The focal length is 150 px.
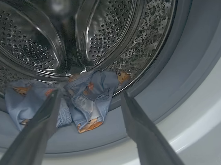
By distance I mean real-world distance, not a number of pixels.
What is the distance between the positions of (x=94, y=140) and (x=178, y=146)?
5.52 inches

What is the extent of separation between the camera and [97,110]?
240 mm

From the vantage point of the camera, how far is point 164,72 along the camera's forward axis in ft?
0.712

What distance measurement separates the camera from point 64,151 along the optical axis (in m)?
0.197

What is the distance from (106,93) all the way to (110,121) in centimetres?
5.4

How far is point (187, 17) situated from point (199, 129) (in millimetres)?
170

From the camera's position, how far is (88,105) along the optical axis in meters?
0.246

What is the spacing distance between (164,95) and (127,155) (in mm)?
123

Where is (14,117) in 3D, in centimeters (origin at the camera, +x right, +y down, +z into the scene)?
(-12.7, 4.7, 18.7)

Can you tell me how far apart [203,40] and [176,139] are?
0.545 feet

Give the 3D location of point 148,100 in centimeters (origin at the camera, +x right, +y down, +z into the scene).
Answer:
(5.4, 2.6, 22.1)

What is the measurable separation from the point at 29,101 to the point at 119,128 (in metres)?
0.138

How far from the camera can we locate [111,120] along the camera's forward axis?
0.753ft

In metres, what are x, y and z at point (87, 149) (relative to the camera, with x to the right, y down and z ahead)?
(-0.033, 0.095, 0.212)

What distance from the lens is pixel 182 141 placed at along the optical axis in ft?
0.833

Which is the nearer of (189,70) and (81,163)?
(189,70)

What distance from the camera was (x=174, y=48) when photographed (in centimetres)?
20.9

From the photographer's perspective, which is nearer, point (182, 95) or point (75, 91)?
point (182, 95)

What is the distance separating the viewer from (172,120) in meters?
0.232

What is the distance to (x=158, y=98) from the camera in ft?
0.689
